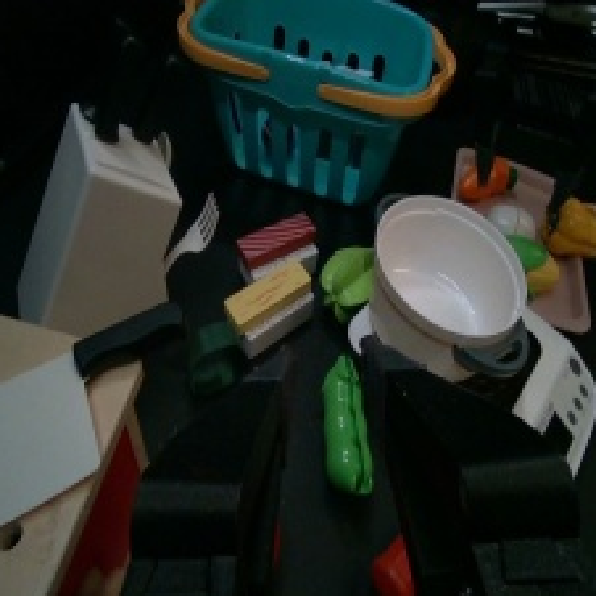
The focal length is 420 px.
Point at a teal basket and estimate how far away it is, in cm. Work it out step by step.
Pixel: (317, 85)
Endpoints: (181, 41), (413, 118)
Apparent span = √((413 − 181)² + (118 − 41)²) = 244 px
Real span ≈ 22.4 cm
Distance from the camera = focal length × real span / apparent span = 420 × 22.4 / 244 = 38.6 cm
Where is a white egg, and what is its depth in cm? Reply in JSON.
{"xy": [507, 220], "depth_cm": 45.6}
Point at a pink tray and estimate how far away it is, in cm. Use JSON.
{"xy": [568, 304], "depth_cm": 44.0}
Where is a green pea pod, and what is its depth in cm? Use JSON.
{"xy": [349, 462], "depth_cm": 27.8}
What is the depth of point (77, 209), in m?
0.252
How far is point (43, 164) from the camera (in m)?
0.447
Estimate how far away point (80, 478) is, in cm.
16.9
